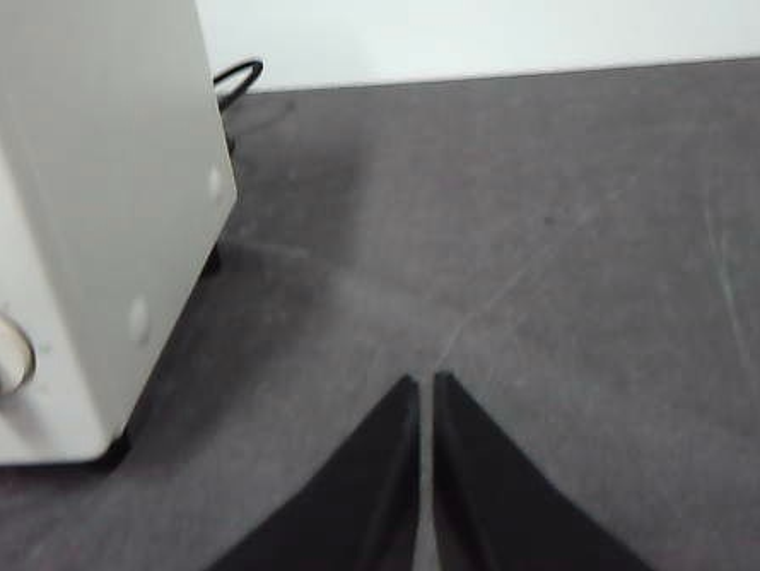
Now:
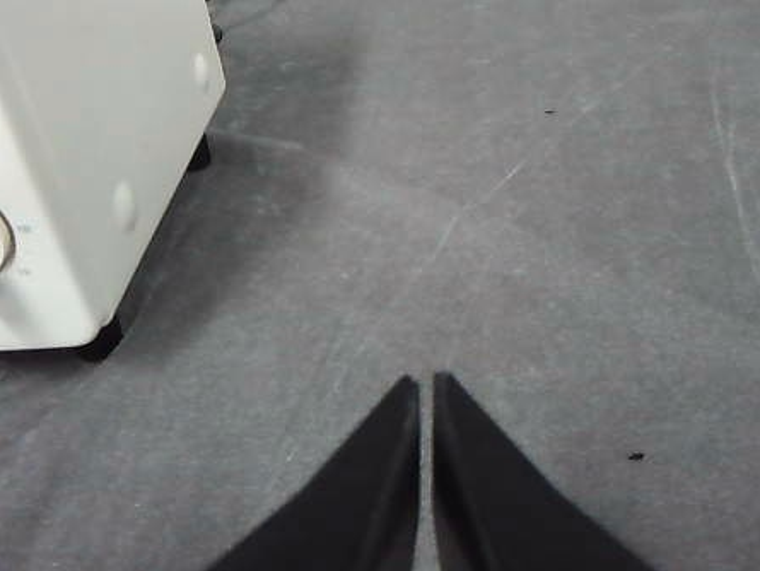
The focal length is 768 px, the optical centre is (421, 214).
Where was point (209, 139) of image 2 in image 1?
[220, 247]
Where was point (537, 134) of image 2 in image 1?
[536, 243]
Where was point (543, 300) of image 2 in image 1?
[544, 412]
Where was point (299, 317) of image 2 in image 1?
[304, 428]
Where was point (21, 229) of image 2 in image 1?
[41, 349]
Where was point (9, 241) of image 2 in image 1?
[29, 360]
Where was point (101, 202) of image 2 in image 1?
[118, 318]
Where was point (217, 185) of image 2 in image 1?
[227, 293]
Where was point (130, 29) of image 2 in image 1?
[152, 152]
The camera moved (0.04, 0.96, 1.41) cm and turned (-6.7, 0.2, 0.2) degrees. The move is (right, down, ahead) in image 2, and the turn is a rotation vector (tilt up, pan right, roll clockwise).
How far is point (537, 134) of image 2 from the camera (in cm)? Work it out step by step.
Same point in image 1: (536, 243)
Lens distortion: small
Corrected for the turn = (536, 243) rotated by (6.7, -0.2, -0.2) degrees = (533, 153)
Parallax in y = 153 - 134 = 19 px
Pixels from centre = 153 - 214 = -61 px
Depth = (focal length * move down - pixels from centre * move ahead) / parallax = (768 * 0.96 - (-61) * 1.41) / 19 = (737.28 - (-86.01)) / 19 = 823.29 / 19 = 43.3 cm
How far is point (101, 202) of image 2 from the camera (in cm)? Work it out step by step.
Same point in image 1: (118, 318)
Lens distortion: small
Corrected for the turn = (118, 318) rotated by (6.7, -0.2, -0.2) degrees = (118, 229)
Parallax in y = 229 - 202 = 27 px
Pixels from centre = 229 - 214 = 15 px
Depth = (focal length * move down - pixels from centre * move ahead) / parallax = (768 * 0.96 - 15 * 1.41) / 27 = (737.28 - 21.15) / 27 = 716.13 / 27 = 26.5 cm
